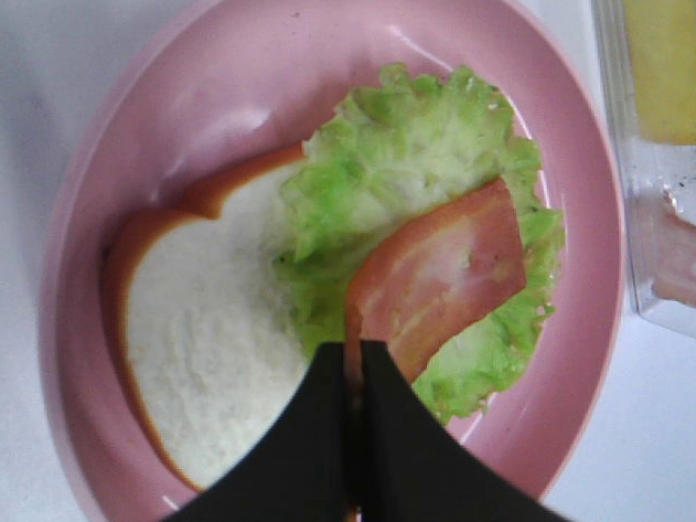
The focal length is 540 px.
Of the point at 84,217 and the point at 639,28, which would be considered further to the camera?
the point at 639,28

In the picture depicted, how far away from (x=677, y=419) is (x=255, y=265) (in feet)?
1.016

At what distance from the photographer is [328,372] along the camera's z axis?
0.102m

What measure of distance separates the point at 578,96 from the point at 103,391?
182mm

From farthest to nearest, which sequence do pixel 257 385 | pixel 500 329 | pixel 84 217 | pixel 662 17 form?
pixel 662 17, pixel 500 329, pixel 257 385, pixel 84 217

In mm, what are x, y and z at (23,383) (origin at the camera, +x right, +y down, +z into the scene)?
(-86, 32, 147)

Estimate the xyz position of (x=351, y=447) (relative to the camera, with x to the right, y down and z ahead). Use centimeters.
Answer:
(0.1, 3.4, 10.2)

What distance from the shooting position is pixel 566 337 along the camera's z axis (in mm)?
235

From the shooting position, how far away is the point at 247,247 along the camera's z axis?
144 mm

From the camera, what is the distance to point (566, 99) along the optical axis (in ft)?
0.651

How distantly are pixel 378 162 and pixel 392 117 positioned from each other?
14 millimetres

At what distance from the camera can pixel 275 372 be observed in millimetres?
156

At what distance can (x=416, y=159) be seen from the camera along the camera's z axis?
0.554 ft

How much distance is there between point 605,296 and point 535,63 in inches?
3.97

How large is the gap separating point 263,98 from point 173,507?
122 mm

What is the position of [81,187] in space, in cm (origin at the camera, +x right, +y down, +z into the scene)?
(-6.1, -1.7, 12.4)

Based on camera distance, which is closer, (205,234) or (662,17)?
(205,234)

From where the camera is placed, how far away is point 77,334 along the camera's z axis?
13.5cm

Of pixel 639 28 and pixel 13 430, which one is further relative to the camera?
pixel 639 28

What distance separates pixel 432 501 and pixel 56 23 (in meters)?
0.142

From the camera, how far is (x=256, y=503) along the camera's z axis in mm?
64

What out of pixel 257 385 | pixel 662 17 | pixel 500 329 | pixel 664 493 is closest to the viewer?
pixel 257 385

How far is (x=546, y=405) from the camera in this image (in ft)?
0.765
